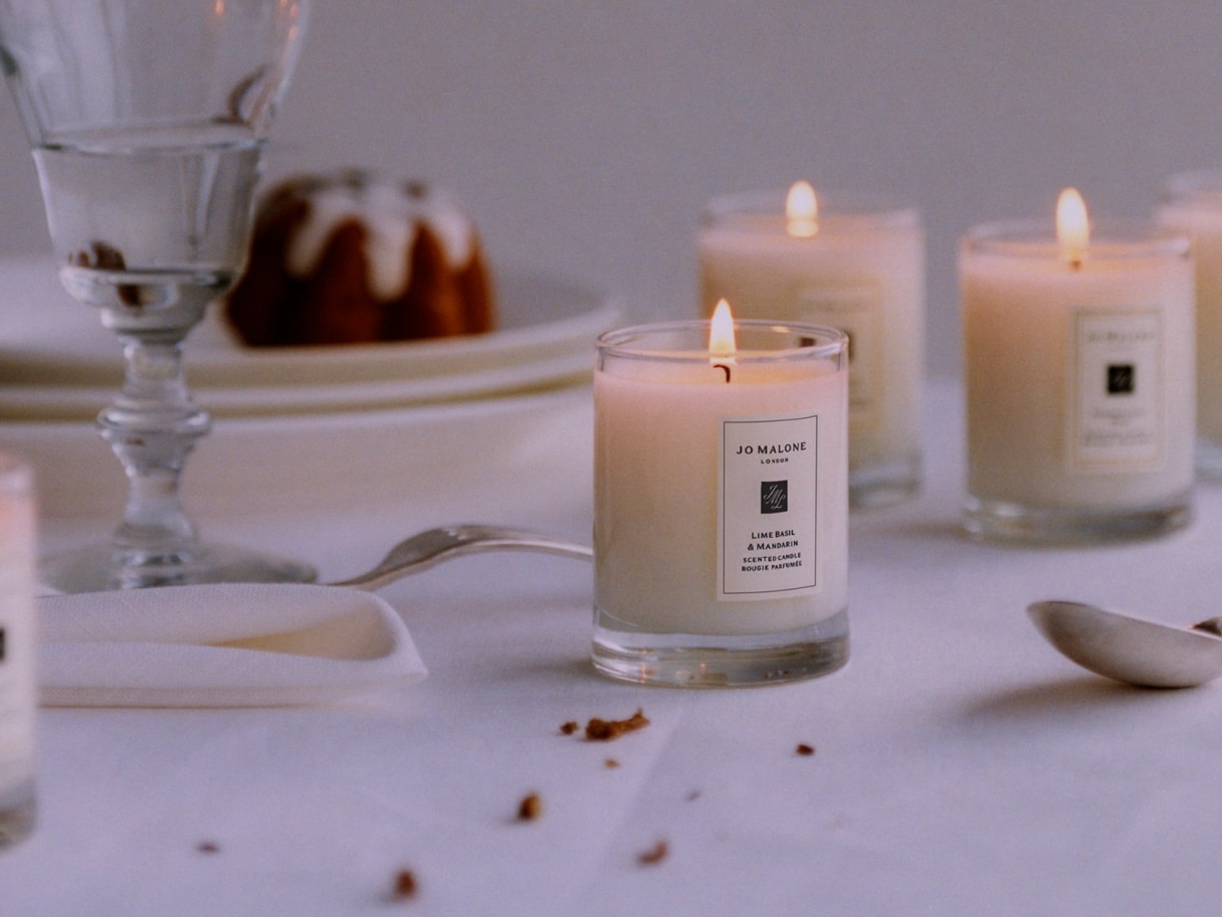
Which of the silver spoon near (1206, 637) and the stacked white plate near (68, 371) is at the front, depth-wise? Answer in JSON.
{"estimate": "silver spoon"}
Is the bundt cake near (361, 264) small enough across to fit a 5.1 centimetres opening? Answer in JSON.
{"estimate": false}
I need to know which of the bundt cake near (361, 264) and the white plate near (82, 455) is farther from the camera. Answer in JSON.
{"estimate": "bundt cake"}
From the bundt cake near (361, 264), how far is the silver spoon near (1206, 637)? [centimetres] Answer in JSON.
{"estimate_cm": 37.4}
